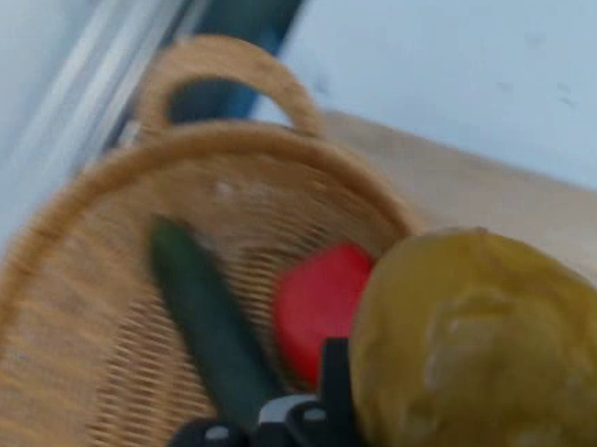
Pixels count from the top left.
1. At which pixel can you see the basket, and how far away, in inches? Answer in JSON.
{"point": [45, 361], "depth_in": 19.3}
2. What distance is there between the point at (x=102, y=380) and the cucumber at (x=210, y=320) in inches? Answer in JSON.
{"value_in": 3.6}
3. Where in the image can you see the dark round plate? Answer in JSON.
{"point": null}
4. Where in the image can you see the potato? Answer in JSON.
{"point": [486, 366]}
